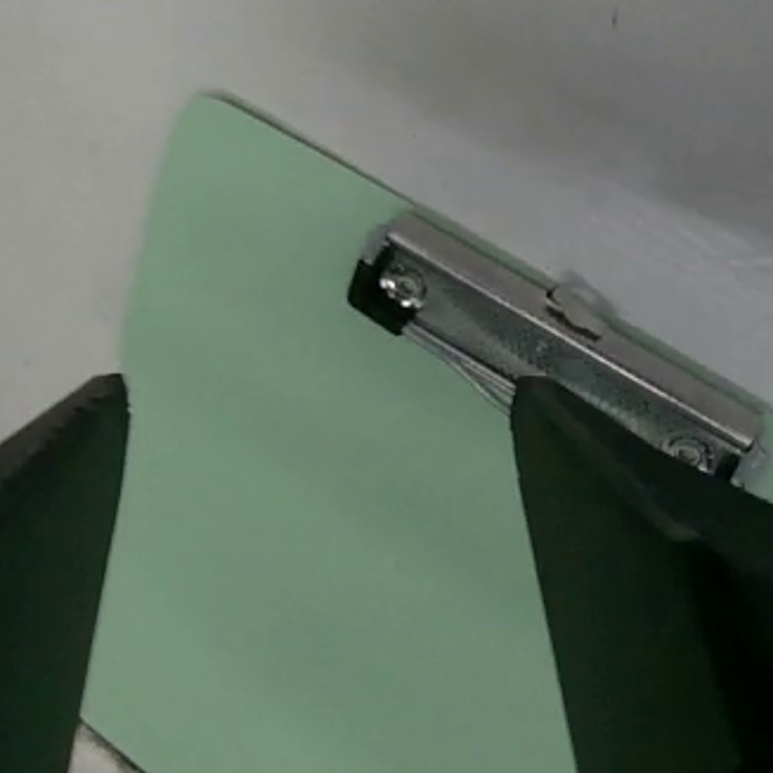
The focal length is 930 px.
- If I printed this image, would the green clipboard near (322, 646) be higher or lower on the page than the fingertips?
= lower
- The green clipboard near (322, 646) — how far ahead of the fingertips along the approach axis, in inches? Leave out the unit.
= 0.8
